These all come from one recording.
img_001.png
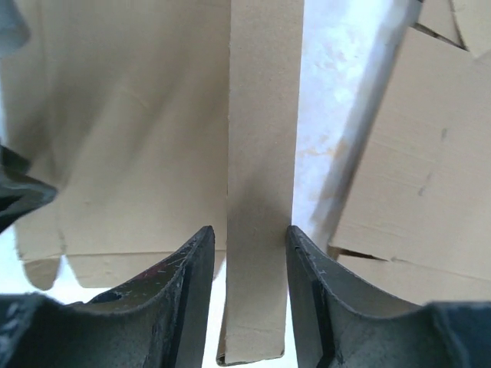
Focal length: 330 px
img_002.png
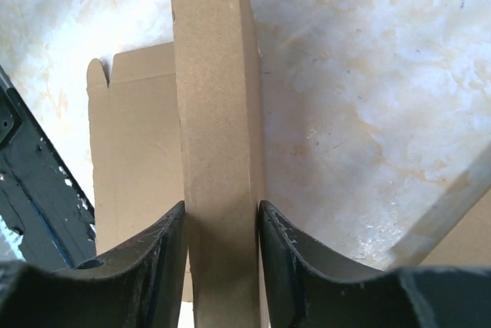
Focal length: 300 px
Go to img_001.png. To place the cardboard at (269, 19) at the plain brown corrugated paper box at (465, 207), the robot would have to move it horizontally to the right in the image.
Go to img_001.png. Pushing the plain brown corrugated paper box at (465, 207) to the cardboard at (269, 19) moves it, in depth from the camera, closer
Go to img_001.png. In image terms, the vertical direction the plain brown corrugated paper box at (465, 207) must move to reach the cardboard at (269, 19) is up.
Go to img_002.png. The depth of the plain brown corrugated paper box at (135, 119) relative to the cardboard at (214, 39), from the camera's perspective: farther.
